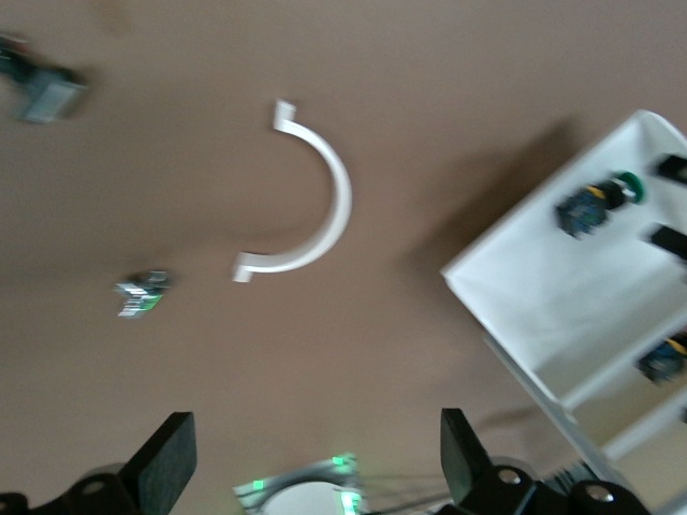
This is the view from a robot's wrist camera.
Please compare the point at column 66, row 129 and the drawer near column 547, row 310 and say which is nearer to the camera.
A) the point at column 66, row 129
B) the drawer near column 547, row 310
A
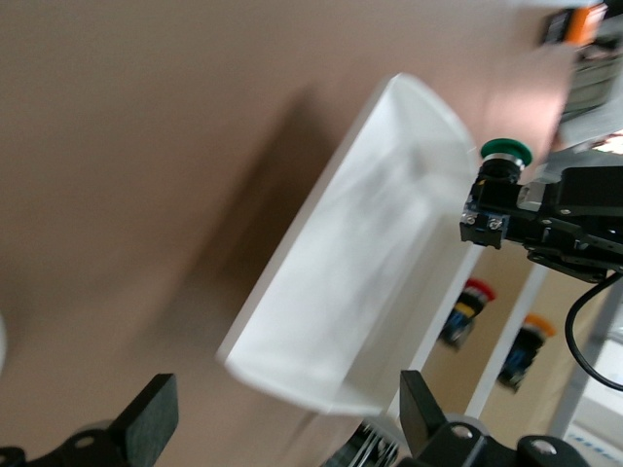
Please compare the point at column 96, row 143 and the point at column 290, row 174 and say which is nearer to the camera.
A) the point at column 290, row 174
B) the point at column 96, row 143
B
